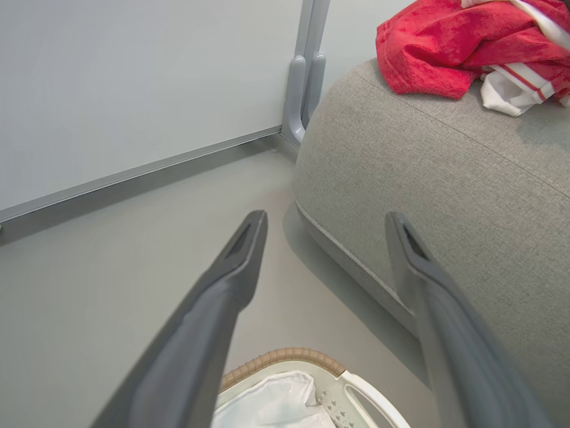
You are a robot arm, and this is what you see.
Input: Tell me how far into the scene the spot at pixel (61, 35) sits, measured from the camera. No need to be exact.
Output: 36 centimeters
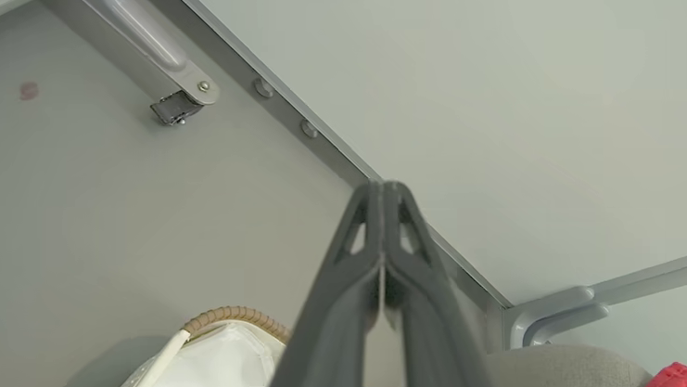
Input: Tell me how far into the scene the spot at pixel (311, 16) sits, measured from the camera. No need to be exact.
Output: 62 centimeters
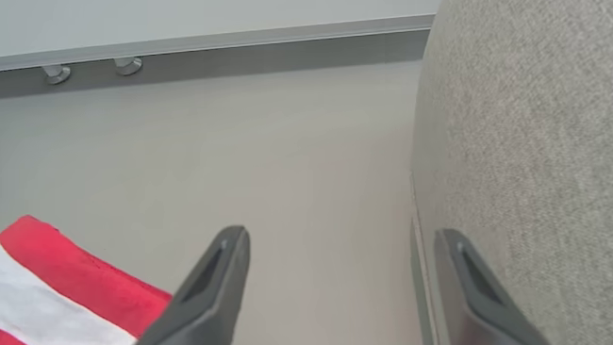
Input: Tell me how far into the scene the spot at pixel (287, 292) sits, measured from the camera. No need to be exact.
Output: 45 centimeters
